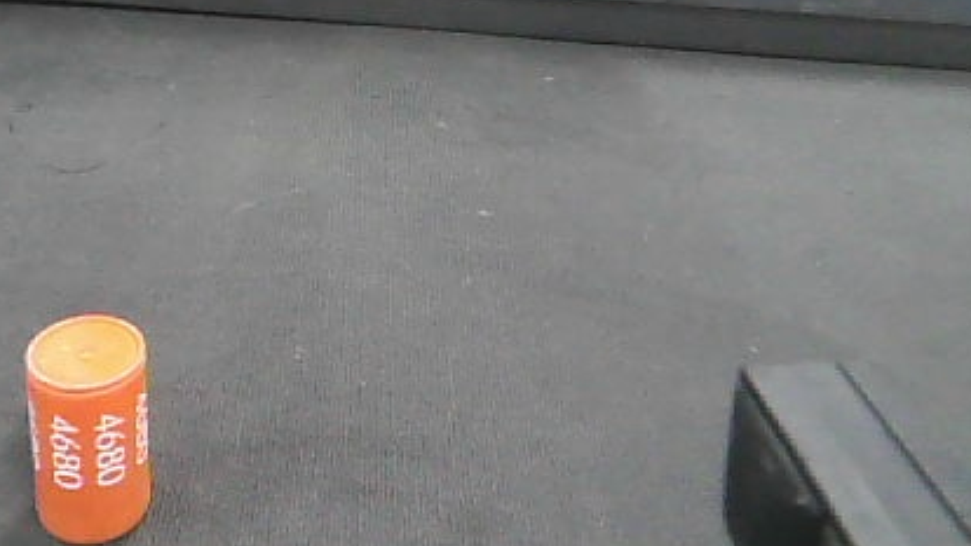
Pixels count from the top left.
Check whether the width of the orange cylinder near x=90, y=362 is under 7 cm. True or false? True.
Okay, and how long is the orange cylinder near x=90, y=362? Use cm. 8.9 cm.
